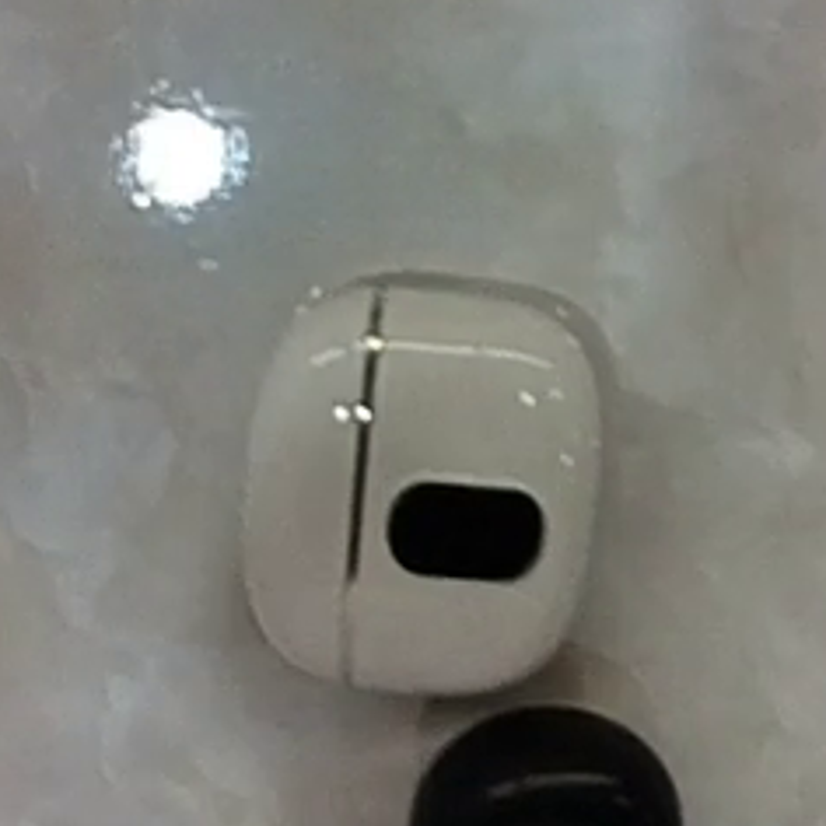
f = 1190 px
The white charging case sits 140 mm from the camera.
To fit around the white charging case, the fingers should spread 43 mm.
